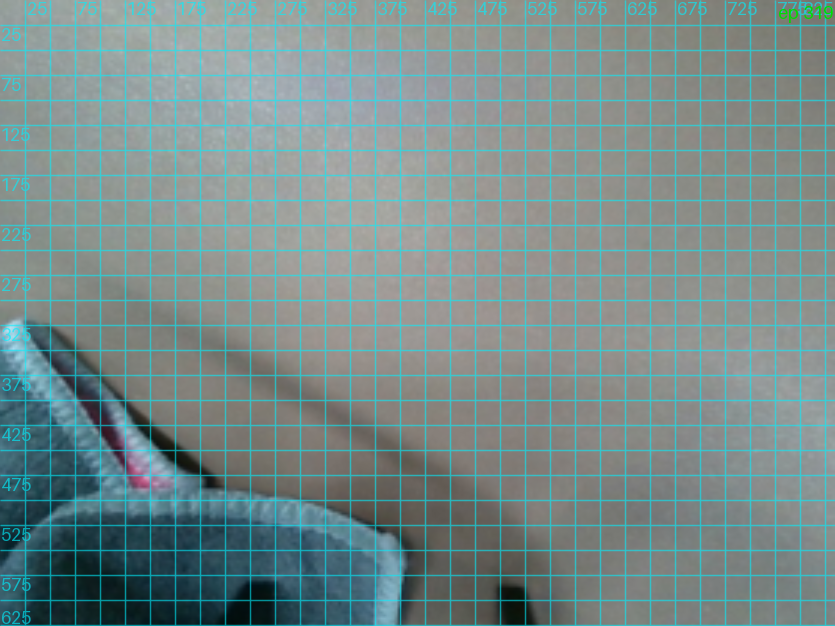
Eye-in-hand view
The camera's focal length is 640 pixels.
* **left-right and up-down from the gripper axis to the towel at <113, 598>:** 5.5 centimetres to the left, 1.9 centimetres up.
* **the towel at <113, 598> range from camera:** 13.1 centimetres.
